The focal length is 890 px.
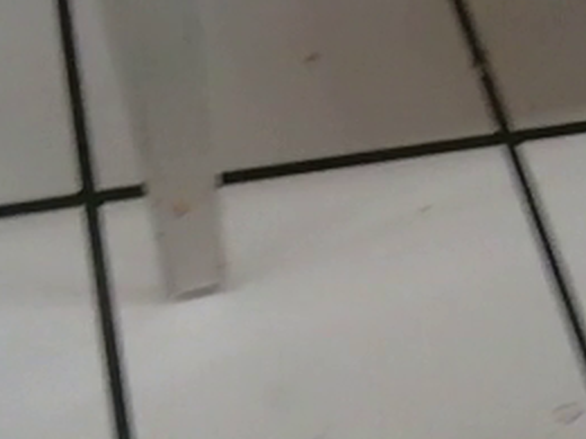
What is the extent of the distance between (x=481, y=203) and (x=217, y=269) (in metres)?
0.065

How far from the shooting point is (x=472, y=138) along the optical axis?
0.716 ft

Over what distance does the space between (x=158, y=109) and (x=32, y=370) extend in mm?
72

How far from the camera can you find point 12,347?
0.186 meters

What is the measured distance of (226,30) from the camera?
0.232 metres

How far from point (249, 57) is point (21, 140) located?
0.191 feet

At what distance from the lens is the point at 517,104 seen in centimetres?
22.4

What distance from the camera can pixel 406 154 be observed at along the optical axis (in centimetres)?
21.5

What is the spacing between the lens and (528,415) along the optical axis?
7.15 inches

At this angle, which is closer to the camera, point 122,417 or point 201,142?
point 201,142

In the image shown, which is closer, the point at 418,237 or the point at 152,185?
the point at 152,185

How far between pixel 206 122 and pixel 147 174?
1.5cm

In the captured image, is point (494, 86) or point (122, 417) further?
point (494, 86)

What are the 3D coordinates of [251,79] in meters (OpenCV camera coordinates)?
(-0.010, -0.033, 0.224)

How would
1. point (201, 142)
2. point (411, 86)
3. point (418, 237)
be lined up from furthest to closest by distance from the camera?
1. point (411, 86)
2. point (418, 237)
3. point (201, 142)

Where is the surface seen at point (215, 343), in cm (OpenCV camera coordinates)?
(-1.6, 2.6, 18.8)

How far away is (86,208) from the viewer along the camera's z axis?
204 millimetres

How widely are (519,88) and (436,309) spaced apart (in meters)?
0.067

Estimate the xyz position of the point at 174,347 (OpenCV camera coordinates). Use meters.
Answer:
(-0.025, 0.027, 0.187)

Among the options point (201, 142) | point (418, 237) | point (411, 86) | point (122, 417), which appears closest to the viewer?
point (201, 142)

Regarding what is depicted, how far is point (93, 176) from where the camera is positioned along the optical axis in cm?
20.8

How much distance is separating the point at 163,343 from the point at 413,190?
0.223ft

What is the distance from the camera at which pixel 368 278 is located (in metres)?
0.197
